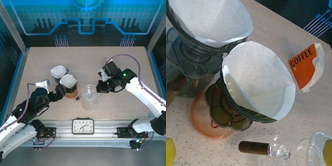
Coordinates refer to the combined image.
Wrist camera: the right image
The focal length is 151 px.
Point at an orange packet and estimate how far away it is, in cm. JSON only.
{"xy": [304, 65], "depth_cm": 50.2}
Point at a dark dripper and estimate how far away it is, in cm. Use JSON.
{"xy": [231, 115], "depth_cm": 23.7}
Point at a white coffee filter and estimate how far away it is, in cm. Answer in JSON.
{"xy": [258, 77], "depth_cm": 22.9}
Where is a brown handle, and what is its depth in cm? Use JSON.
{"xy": [253, 147], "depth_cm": 26.8}
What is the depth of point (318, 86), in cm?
60.5
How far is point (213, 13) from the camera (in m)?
0.214
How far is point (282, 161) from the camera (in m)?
0.367
